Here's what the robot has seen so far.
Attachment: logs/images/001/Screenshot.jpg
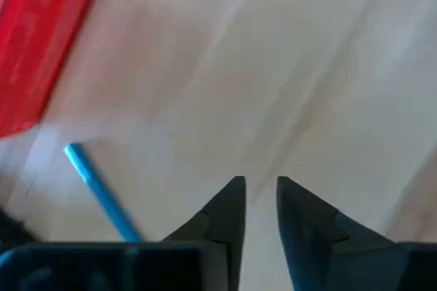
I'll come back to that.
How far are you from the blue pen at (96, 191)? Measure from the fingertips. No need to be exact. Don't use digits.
fourteen centimetres

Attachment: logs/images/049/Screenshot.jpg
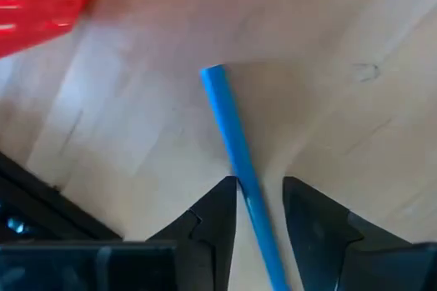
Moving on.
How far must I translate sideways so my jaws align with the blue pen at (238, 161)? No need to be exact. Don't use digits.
left: one centimetre

